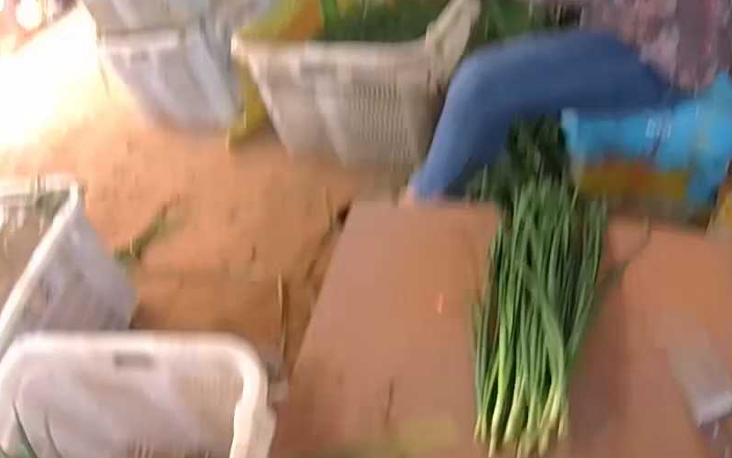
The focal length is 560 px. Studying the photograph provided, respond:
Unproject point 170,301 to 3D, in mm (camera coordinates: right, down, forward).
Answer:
(-441, 151, 1205)

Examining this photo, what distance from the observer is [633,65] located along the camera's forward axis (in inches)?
34.32

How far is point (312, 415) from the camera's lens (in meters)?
0.646

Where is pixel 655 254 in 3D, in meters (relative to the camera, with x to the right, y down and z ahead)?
(0.396, 0.022, 0.700)

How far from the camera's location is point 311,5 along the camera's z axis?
1.406 metres

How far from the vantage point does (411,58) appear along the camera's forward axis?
3.497 feet

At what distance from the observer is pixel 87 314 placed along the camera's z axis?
1029 mm

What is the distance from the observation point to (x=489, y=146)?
37.18 inches

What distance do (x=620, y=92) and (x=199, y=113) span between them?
3.807 feet

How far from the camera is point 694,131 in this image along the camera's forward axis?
0.927m

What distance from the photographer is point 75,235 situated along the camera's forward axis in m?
0.956

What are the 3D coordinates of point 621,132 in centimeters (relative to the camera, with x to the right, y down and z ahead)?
(46.5, -19.4, 95.7)

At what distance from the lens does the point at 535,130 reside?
3.719 feet
